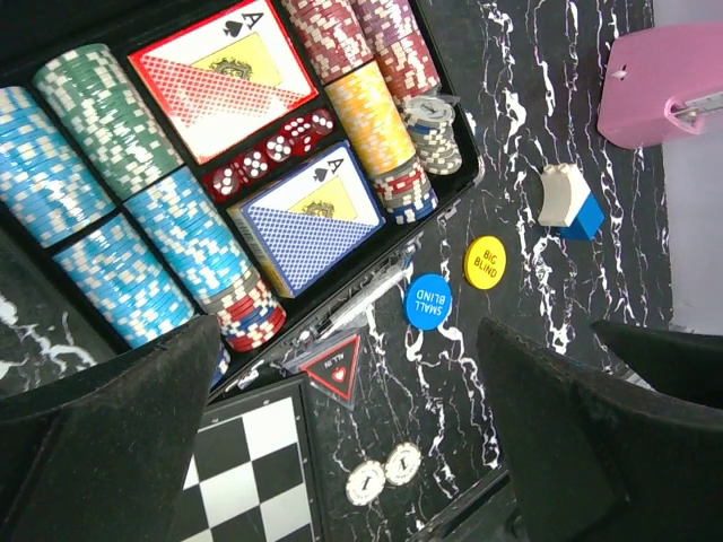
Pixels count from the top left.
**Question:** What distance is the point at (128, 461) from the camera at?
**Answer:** 3.6 inches

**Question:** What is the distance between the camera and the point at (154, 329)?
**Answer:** 9.3 inches

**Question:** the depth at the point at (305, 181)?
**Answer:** 11.1 inches

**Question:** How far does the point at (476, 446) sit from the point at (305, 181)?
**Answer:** 13.0 inches

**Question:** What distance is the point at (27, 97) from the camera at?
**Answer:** 8.1 inches

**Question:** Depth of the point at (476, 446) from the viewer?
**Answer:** 17.8 inches

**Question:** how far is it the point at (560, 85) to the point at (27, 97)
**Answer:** 17.7 inches

